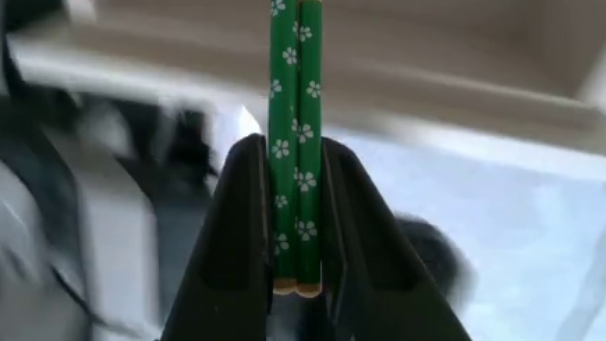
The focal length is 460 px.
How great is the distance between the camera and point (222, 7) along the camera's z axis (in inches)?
14.33

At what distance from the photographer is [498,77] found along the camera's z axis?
1.070ft

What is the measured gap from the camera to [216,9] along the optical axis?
1.180 feet

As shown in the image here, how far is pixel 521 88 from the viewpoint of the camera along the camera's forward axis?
0.313m

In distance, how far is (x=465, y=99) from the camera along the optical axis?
295 millimetres

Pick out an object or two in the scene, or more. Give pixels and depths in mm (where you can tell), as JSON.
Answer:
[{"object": "chopsticks", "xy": [296, 67]}, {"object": "drawer", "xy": [468, 95], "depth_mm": 295}]

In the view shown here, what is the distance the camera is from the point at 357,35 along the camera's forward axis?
0.348 m

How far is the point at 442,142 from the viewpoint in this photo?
265 mm

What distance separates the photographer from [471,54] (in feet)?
1.170
